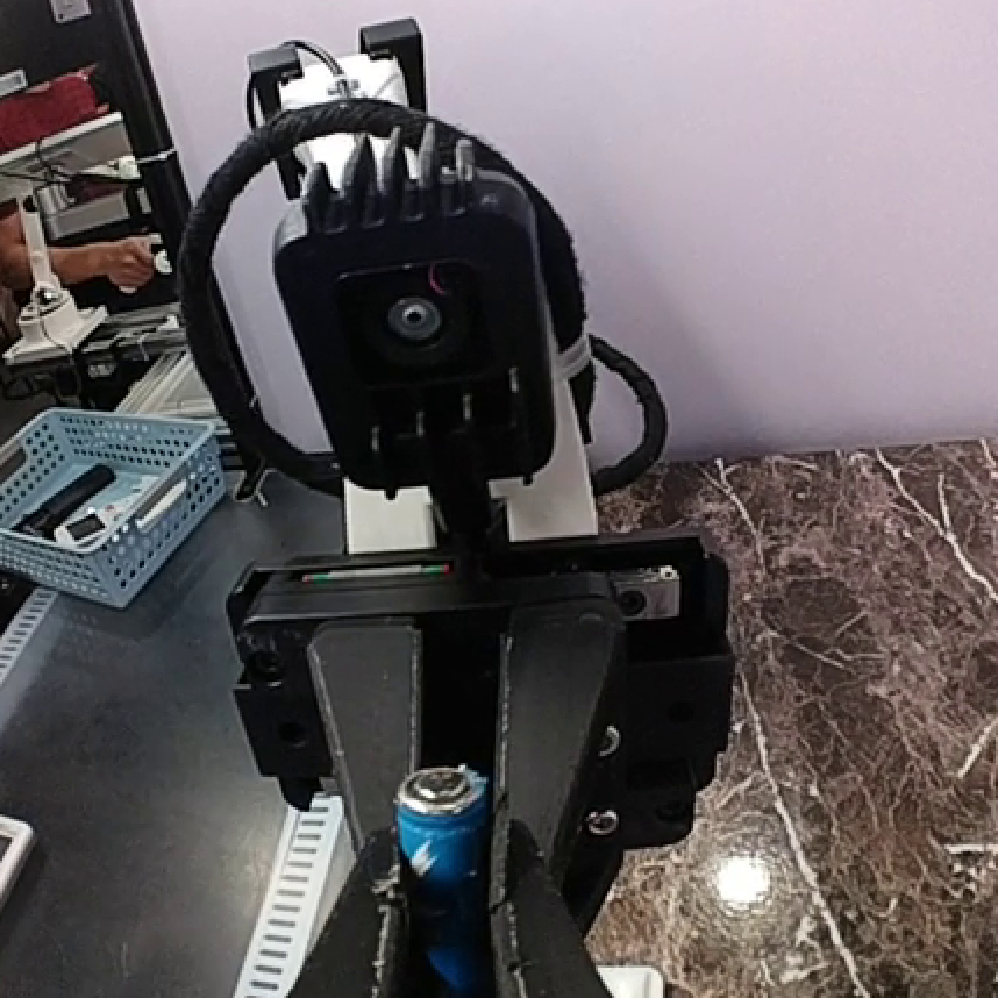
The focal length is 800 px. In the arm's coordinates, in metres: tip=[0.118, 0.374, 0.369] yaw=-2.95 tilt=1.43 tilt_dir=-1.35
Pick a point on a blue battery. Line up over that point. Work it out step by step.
Blue battery: at (445, 810)
Going straight down, the gripper lands: below the picture
Error right in the picture ≈ 0.003 m
Error up in the picture ≈ -0.003 m
Picture right, in the arm's axes = (cos(yaw), sin(yaw)) = (cos(-2.95), sin(-2.95)) = (-0.982, -0.190)
Picture up, in the arm's axes = (-sin(yaw), cos(yaw)) = (0.190, -0.982)
Move = error right × picture right + error up × picture up = 0.003 × (-0.982, -0.190) + (-0.003) × (0.190, -0.982) = (-0.004, 0.002) m
New position = tip + move = (0.118, 0.374) + (-0.004, 0.002) = (0.114, 0.376) m
Length of the move = √((-0.004)² + 0.002²) = 0.004 m
Lined up to begin with (within 0.02 m)? 0.004 < 0.02, so yes
